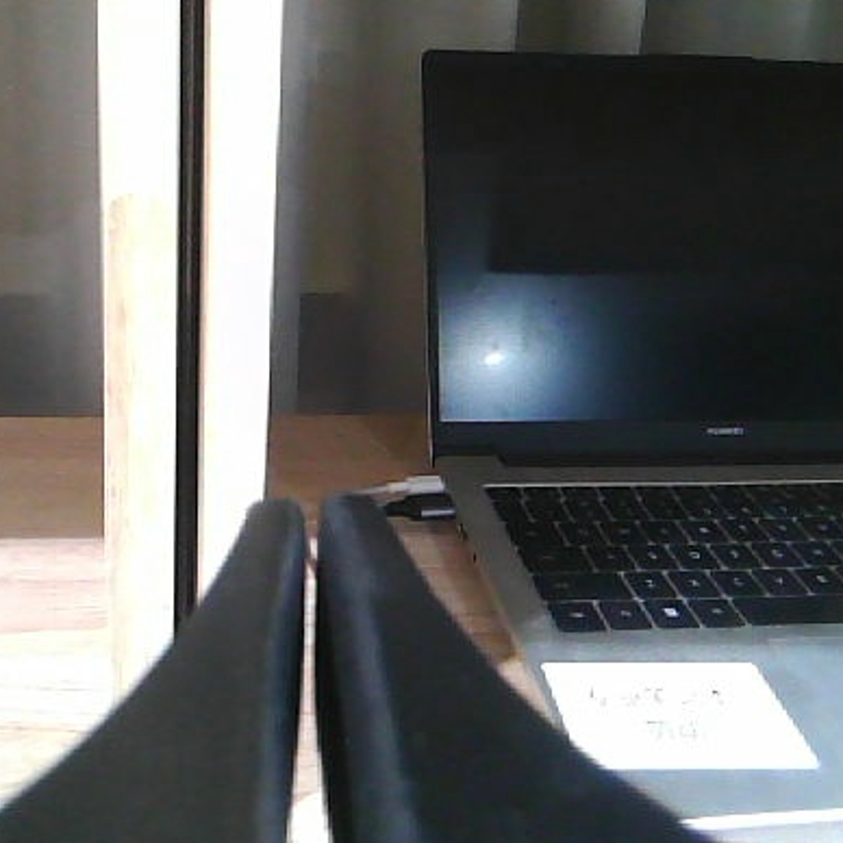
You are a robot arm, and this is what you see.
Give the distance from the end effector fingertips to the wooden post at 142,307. 6 inches
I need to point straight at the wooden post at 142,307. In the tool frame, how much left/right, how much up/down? 1 inch to the left / 1 inch down
